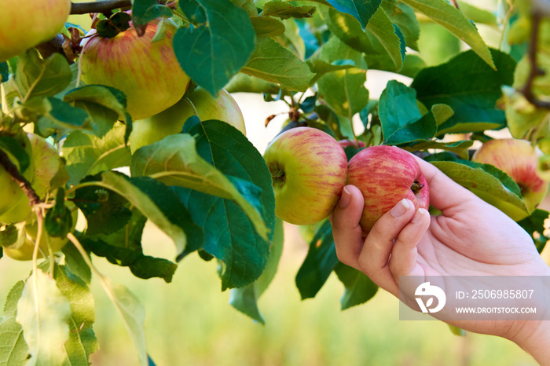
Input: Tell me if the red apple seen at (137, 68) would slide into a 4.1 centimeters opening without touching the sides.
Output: no
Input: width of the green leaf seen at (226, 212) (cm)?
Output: 5.1 centimeters
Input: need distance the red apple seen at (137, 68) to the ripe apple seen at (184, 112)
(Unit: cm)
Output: 5.4 centimeters
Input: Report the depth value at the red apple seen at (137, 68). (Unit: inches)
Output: 17.2 inches
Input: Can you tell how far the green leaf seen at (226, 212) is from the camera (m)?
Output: 0.437 meters
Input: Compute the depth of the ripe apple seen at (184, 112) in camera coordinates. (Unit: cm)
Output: 48.2 centimeters
